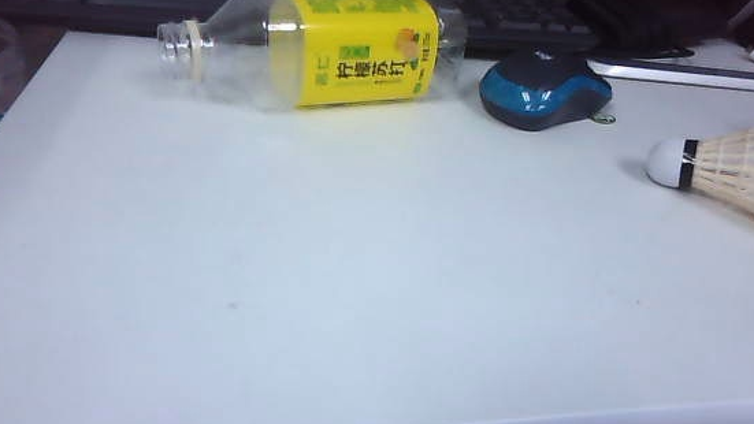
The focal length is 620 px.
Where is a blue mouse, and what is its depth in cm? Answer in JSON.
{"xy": [535, 89], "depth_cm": 37.1}
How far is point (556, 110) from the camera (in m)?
0.38
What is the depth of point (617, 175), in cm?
35.4
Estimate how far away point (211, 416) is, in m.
0.19
